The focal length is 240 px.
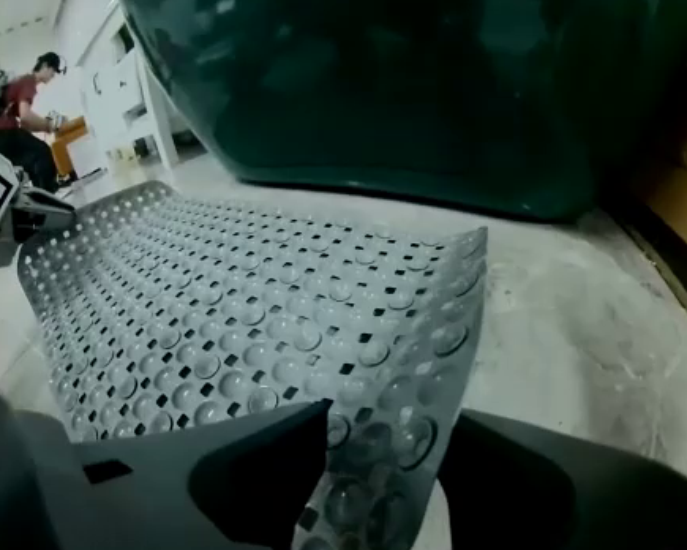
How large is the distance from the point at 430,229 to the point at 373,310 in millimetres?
173

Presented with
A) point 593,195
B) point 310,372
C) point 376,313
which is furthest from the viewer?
point 593,195

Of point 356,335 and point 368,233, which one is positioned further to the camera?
point 368,233

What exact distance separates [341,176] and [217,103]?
0.27m

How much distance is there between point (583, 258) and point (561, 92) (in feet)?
0.74

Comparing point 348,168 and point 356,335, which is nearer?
point 356,335

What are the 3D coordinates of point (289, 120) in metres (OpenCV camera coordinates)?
(-0.090, -0.239, 0.344)

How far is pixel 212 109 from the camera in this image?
37.5 cm

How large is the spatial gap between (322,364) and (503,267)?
228mm

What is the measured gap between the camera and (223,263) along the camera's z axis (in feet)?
0.88

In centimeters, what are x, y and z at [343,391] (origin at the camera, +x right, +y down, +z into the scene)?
(-0.1, 6.7, 13.0)

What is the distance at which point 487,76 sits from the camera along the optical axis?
7.91 inches

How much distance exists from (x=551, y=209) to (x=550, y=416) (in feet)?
1.04

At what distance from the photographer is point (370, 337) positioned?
0.15 metres

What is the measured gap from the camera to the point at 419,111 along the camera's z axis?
26.5cm

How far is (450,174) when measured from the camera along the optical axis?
1.022 ft

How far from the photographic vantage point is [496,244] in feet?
0.90

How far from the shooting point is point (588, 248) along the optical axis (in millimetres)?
253

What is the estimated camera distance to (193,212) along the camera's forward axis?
0.39 m

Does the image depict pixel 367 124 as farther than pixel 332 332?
Yes

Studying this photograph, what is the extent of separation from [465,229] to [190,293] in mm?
347

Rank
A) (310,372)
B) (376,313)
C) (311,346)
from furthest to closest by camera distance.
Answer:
(376,313)
(311,346)
(310,372)

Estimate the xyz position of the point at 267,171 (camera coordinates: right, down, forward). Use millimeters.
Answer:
(-148, -197, 442)
